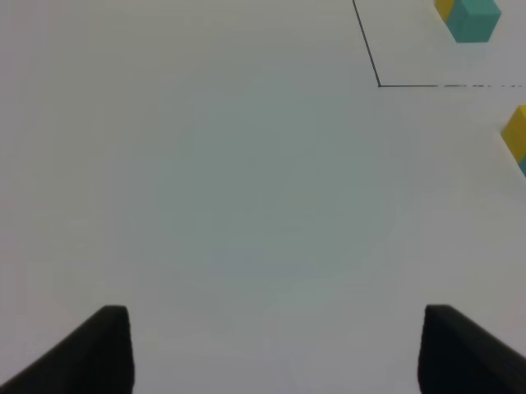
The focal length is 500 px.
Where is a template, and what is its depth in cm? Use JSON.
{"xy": [470, 18], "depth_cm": 49.6}
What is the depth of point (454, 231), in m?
0.366
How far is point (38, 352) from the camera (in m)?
0.293
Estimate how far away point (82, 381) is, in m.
0.090
